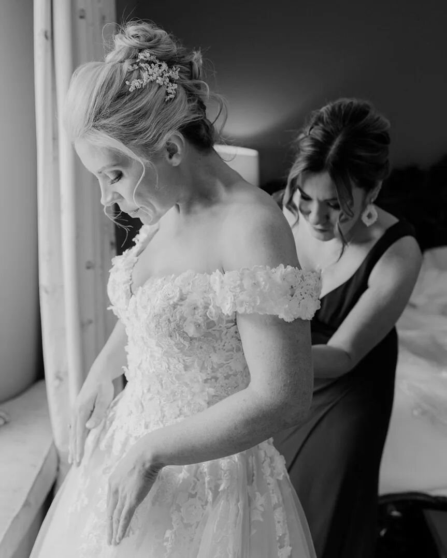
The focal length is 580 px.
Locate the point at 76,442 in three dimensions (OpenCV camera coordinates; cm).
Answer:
(-27, 30, 108)

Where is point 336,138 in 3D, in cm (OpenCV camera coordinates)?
(28, -34, 143)

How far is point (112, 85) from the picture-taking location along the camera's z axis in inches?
32.8

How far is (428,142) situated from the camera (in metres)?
3.55

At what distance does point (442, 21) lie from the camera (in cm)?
336

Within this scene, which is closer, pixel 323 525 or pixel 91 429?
pixel 91 429

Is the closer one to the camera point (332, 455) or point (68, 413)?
point (332, 455)

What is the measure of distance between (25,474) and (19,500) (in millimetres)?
139

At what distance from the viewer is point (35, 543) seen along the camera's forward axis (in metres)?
1.12

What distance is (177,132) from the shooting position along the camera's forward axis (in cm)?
86

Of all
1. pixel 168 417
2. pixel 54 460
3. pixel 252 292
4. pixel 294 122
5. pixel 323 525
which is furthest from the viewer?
pixel 294 122

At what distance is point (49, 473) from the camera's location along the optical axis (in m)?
1.71

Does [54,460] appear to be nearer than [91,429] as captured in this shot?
No

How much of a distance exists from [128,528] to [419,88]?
3284 millimetres

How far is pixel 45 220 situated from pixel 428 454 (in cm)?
151

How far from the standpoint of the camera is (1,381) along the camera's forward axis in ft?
6.40

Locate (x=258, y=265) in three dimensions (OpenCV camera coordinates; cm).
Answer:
(5, -2, 80)

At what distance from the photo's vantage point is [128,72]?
0.85 m

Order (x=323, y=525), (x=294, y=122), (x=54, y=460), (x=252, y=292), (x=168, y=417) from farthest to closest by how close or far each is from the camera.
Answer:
(x=294, y=122), (x=54, y=460), (x=323, y=525), (x=168, y=417), (x=252, y=292)

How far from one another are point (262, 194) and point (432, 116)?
302 centimetres

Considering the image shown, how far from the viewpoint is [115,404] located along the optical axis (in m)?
1.14

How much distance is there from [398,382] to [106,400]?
5.27 ft

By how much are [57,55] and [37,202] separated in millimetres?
559
